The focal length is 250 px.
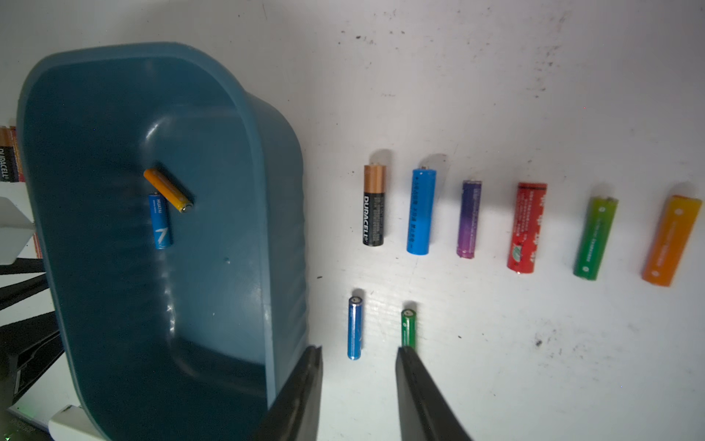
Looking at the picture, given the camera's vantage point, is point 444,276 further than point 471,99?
Yes

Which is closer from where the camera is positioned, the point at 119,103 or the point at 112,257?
the point at 119,103

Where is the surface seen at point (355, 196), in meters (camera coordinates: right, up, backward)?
(0.002, 0.015, -0.167)

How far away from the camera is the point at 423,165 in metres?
0.153

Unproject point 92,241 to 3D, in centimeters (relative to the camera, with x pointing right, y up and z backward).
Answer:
(-19.2, -1.5, -18.2)

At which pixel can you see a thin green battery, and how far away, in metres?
(408, 328), 0.167 metres

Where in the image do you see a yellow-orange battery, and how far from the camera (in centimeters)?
(168, 189), 19.1 centimeters

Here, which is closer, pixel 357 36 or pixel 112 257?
pixel 357 36

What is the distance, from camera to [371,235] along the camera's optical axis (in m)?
0.156

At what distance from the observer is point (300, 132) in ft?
0.549

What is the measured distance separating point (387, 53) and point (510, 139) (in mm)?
85

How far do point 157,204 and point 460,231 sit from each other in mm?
227

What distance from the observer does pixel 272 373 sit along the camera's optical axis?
0.410 ft

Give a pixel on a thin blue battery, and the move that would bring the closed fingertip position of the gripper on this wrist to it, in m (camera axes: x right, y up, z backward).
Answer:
(354,328), offset (0.001, -0.022, -0.082)

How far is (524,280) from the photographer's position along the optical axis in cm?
15.1

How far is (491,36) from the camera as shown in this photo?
133 millimetres

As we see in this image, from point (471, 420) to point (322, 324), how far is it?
125 millimetres

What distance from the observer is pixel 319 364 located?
3.58 inches

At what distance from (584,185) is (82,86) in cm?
29.0

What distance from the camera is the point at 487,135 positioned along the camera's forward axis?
0.142m

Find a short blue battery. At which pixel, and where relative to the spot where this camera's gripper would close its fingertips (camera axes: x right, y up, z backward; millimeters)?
(160, 221), offset (-157, 49, -106)
